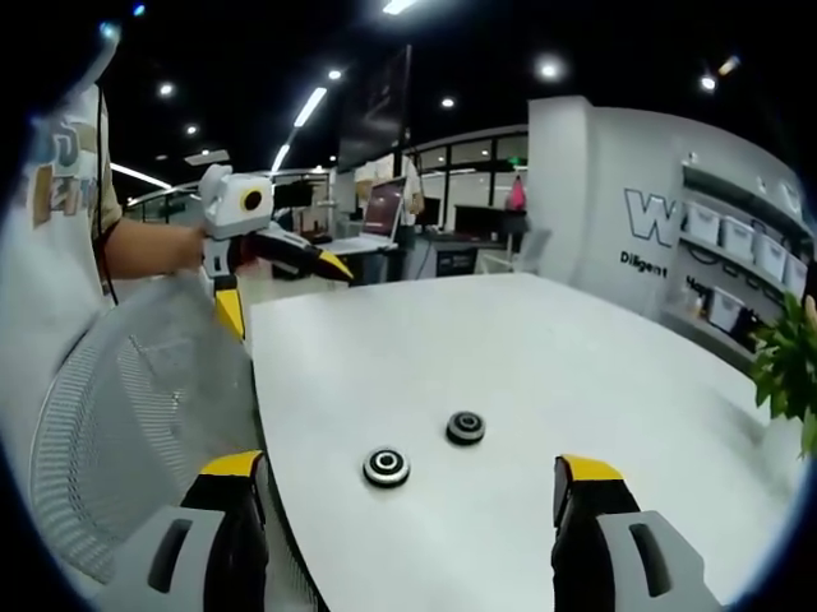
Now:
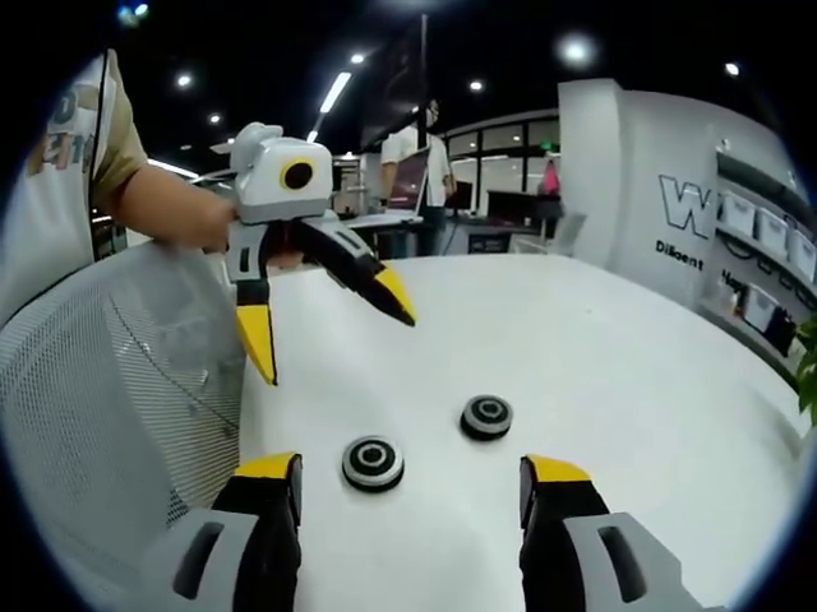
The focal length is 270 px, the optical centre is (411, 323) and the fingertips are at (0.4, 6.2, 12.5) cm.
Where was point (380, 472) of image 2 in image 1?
[393, 472]
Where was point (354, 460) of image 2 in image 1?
[373, 464]
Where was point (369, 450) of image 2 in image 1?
[384, 457]
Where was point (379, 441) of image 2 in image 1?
[390, 450]
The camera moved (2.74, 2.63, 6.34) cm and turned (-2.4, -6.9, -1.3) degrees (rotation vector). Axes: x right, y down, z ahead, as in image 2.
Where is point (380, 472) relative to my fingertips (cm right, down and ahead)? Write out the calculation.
Same point in image 1: (393, 472)
Lens distortion: large, but it mostly cancels out here
Corrected for the turn = (393, 472) rotated by (2.4, 6.9, 1.3) degrees = (422, 457)
Parallax in x = 422 - 380 = 42 px
Pixels from centre = 422 - 411 = 11 px
Depth = (focal length × move right - pixels from centre × move ahead) / parallax = (270 × 2.74 - 11 × 6.34) / 42 = (739.8 - 69.74) / 42 = 670.06 / 42 = 16.0 cm
Right of the camera ≈ -2.1 cm
Down from the camera ≈ 9.9 cm
Offset = (right, down, depth) - fingertips = (-2.1, 9.9, 16.0) - (0.4, 6.2, 12.5) = (-2.5, 3.7, 3.5) cm
Would closing now pinch that exact spot? no
